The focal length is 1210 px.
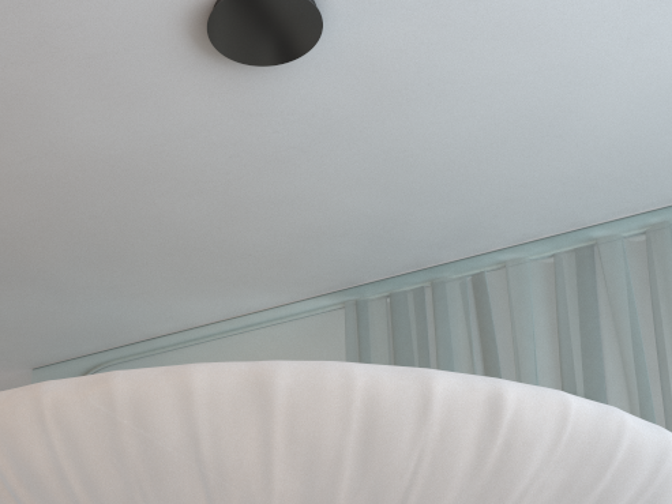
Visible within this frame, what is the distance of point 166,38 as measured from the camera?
2.63 meters

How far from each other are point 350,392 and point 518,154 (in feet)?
5.89

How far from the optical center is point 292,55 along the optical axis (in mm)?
2644

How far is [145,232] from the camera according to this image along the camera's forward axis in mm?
3285

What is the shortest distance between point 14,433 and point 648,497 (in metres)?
0.80

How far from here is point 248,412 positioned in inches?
53.3

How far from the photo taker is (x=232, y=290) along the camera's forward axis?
11.8 feet

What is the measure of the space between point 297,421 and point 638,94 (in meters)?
1.77

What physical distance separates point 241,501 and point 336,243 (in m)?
2.00

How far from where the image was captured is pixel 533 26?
8.74 feet

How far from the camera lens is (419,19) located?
8.61 ft

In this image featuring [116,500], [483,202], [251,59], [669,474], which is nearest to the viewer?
[116,500]

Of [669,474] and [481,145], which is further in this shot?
[481,145]

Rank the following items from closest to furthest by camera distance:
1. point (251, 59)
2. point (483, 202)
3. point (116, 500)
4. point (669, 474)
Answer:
point (116, 500) → point (669, 474) → point (251, 59) → point (483, 202)

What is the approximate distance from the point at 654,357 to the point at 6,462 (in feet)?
6.82

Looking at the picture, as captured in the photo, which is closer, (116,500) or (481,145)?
(116,500)

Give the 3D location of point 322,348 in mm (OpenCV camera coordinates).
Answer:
(-39, 280, 3542)

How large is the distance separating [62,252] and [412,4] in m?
1.30

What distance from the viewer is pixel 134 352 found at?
3.84 metres

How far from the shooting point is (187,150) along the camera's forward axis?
9.76ft

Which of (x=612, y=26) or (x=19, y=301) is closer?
(x=612, y=26)

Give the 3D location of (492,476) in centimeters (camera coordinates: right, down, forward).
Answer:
(19, 27, 143)

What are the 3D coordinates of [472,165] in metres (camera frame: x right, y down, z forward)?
(0.33, -0.21, 3.09)
